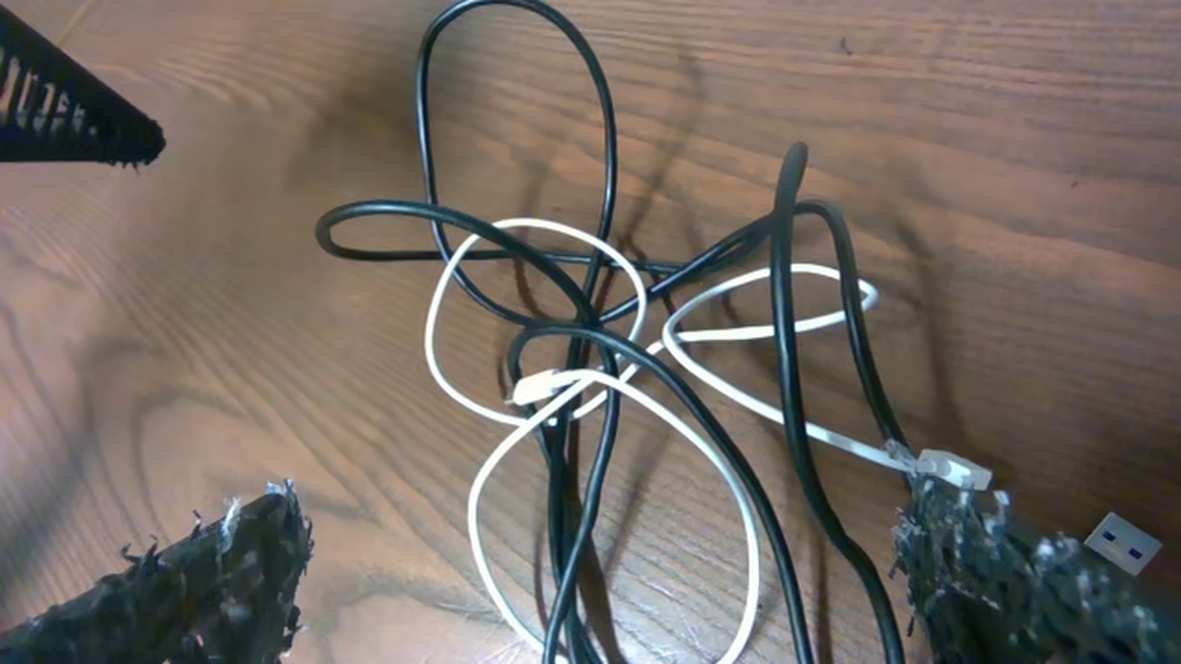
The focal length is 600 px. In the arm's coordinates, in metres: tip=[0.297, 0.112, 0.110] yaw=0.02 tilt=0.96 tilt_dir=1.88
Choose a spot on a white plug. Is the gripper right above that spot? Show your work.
White plug: pixel (1121, 543)
Going straight down, the gripper lands at: (728, 594)
Error right in the picture ≈ 0.106 m
Error up in the picture ≈ 0.011 m
Picture right, in the arm's axes = (cos(yaw), sin(yaw)) = (cos(0.02), sin(0.02)) = (1.000, 0.020)
Picture up, in the arm's axes = (-sin(yaw), cos(yaw)) = (-0.020, 1.000)
Move = error right · picture right + error up · picture up = 0.106 · (1.000, 0.020) + 0.011 · (-0.020, 1.000) = (0.106, 0.013) m
Goal = tip + move = (0.297, 0.112) + (0.106, 0.013) = (0.403, 0.125) m
Distance to move = √(0.106² + 0.013²) = 0.107 m
Lined up (within 0.02 m)? 0.107 ≥ 0.02, so no
